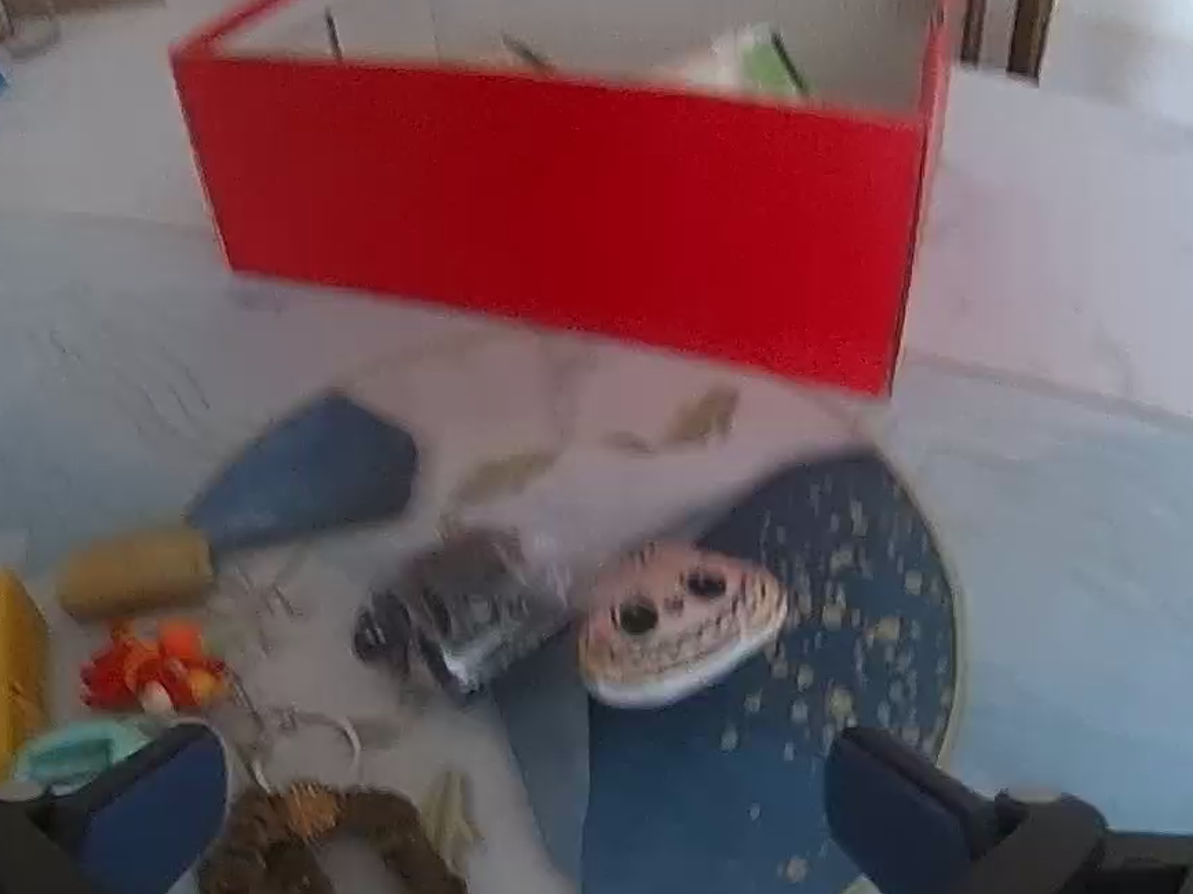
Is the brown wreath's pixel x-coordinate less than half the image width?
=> Yes
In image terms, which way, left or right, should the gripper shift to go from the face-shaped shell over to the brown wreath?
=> Left
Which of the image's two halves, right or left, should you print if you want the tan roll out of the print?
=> Right
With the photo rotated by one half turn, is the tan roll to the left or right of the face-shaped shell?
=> Right
